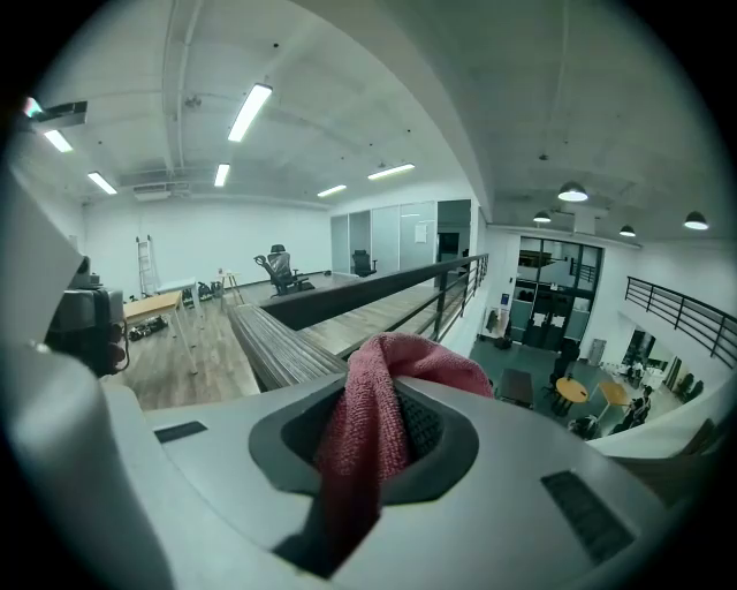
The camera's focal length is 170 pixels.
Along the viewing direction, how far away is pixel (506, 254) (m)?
about 5.63 metres
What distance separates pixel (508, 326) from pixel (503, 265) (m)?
about 2.52 metres
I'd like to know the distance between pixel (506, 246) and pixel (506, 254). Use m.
about 0.31 metres
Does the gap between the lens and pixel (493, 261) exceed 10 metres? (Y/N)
N
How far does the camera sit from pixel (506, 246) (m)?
about 5.58 metres
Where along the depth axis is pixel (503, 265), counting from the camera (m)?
about 5.77 metres
